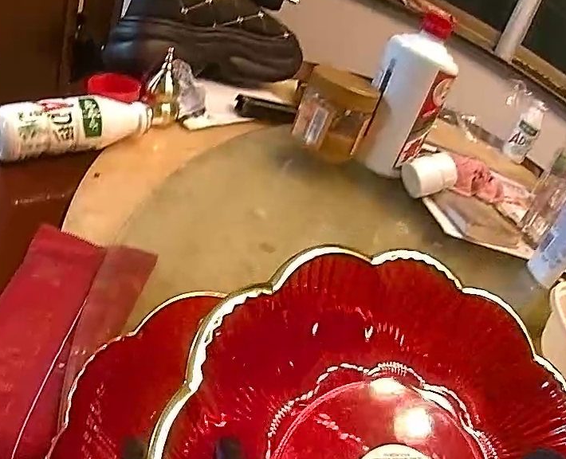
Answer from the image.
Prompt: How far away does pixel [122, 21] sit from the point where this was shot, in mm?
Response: I'd say 534 mm.

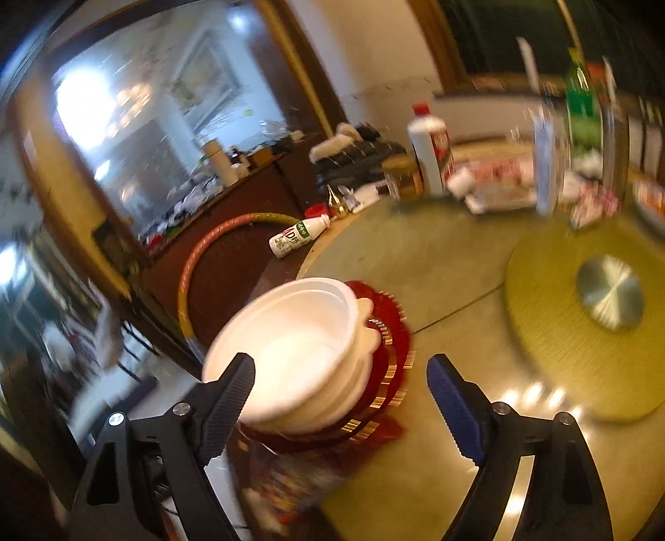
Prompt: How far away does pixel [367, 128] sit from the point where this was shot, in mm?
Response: I'd say 586 mm.

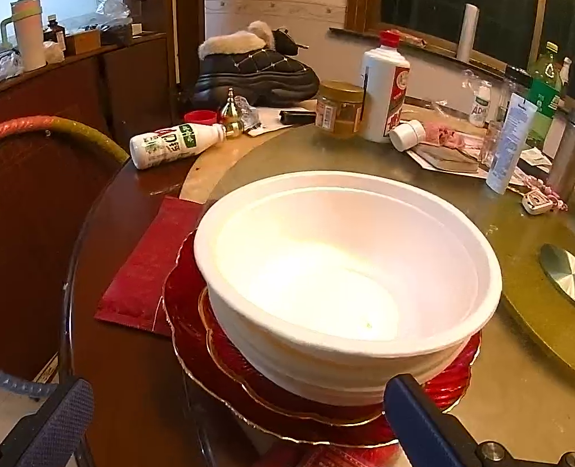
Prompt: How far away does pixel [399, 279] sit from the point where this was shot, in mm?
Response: I'd say 212 mm.

